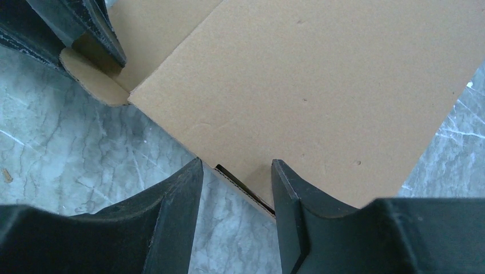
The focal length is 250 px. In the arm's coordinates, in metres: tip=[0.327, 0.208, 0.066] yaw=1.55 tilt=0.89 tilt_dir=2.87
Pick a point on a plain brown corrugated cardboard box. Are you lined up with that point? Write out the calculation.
Plain brown corrugated cardboard box: at (315, 83)
Spot straight below the gripper: (237, 166)
Error right in the image ≈ 0.050 m
Error up in the image ≈ 0.053 m
Image right, in the arm's axes = (cos(yaw), sin(yaw)) = (cos(1.55), sin(1.55)) = (0.021, 1.000)
Image up, in the arm's axes = (-sin(yaw), cos(yaw)) = (-1.000, 0.021)
Move = error right × image right + error up × image up = 0.050 × (0.021, 1.000) + 0.053 × (-1.000, 0.021) = (-0.052, 0.051) m
Goal = tip + move = (0.327, 0.208) + (-0.052, 0.051) = (0.275, 0.259) m
Distance to move = √((-0.052)² + 0.051²) = 0.073 m
Lined up (within 0.02 m)? 0.073 ≥ 0.02, so no
